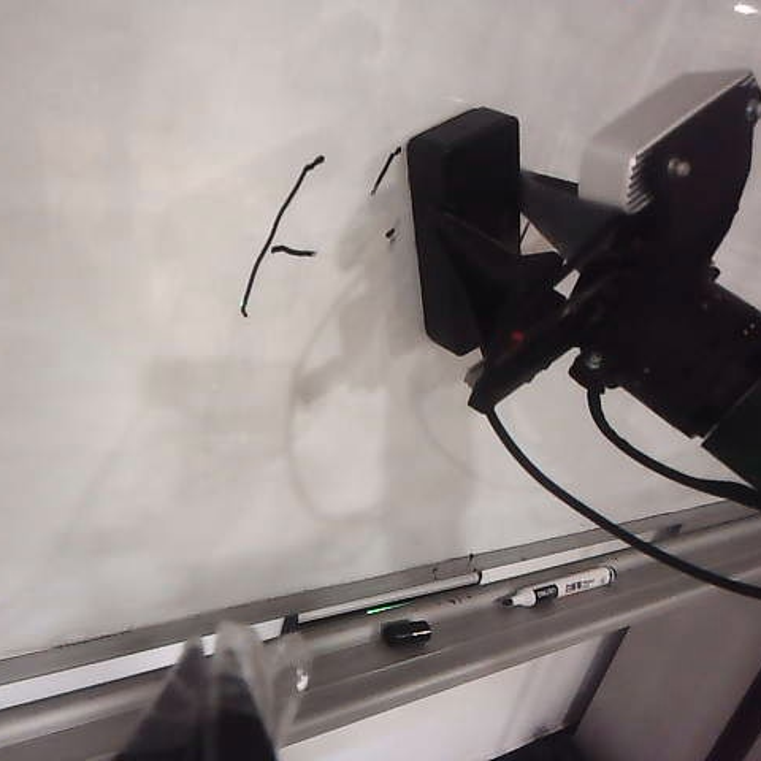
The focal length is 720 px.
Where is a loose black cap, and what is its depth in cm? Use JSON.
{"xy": [408, 631], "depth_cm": 52.8}
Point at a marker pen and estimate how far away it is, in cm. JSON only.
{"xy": [555, 587], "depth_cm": 61.0}
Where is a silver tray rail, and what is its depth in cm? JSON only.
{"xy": [501, 634], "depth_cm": 55.8}
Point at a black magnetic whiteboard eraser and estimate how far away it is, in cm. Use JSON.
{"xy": [474, 172], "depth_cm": 34.6}
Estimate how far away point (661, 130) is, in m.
0.243
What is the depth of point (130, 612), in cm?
42.6
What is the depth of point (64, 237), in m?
0.299
